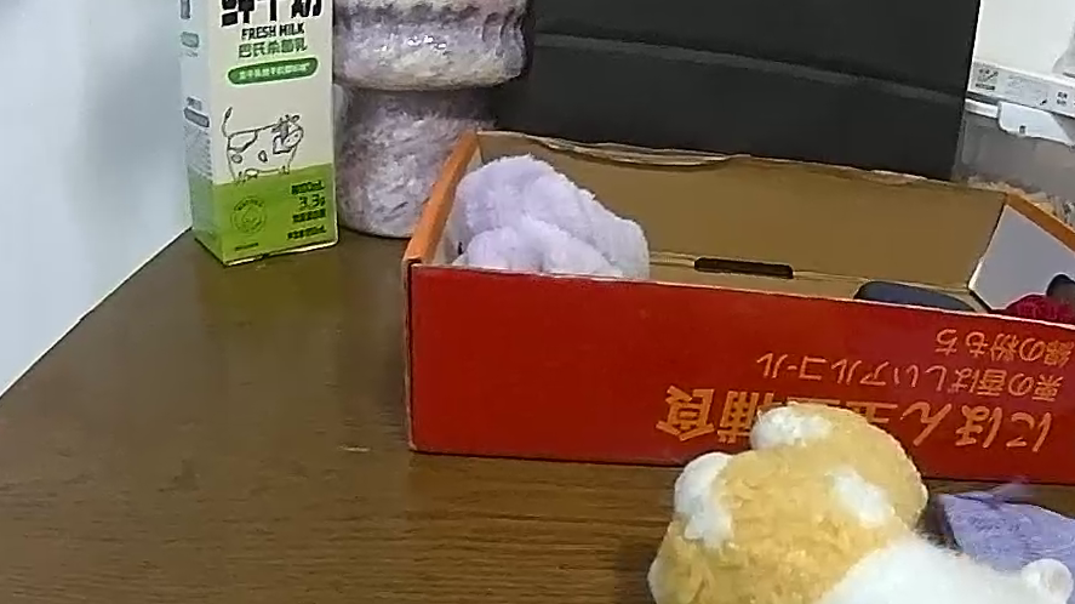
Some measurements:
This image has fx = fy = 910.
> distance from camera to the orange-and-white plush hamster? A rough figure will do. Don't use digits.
Eight inches.
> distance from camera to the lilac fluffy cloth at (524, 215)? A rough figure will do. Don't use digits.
Eleven inches.
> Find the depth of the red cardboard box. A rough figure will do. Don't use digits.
Twelve inches.
